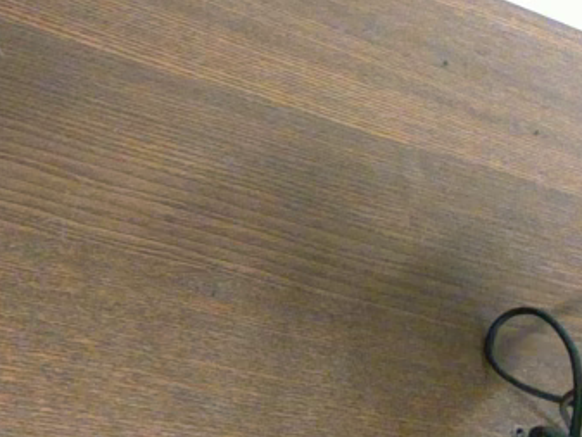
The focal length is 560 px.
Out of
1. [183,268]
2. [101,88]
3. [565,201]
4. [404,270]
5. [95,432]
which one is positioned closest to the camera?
[95,432]

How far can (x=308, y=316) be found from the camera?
276mm

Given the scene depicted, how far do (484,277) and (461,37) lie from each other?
0.171 metres

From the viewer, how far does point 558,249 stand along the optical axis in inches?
13.77

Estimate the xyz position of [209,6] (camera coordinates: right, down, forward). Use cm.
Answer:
(-4.7, -12.2, 32.8)

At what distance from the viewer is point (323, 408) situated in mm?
261

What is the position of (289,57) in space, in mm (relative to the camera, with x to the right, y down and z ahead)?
(-1, -93, 334)

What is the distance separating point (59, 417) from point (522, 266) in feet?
0.863

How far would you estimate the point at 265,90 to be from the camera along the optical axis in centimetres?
31.9

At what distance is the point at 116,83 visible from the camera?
28.8 cm

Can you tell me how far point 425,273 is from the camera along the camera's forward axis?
1.015 feet

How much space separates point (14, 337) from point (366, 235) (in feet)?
0.591

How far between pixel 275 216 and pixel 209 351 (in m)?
0.078

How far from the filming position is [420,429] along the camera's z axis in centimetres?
27.4

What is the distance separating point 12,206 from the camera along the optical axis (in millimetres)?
246

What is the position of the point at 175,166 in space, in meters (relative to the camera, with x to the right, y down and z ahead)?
(-0.058, -0.026, 0.282)

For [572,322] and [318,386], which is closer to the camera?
[318,386]

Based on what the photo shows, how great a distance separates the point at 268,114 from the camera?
314 millimetres

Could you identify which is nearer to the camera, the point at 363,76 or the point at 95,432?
the point at 95,432

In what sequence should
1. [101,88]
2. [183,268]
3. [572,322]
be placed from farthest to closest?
[572,322], [101,88], [183,268]

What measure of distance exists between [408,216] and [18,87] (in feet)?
0.703

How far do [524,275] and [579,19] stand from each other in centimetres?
22.4

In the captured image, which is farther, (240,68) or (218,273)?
(240,68)
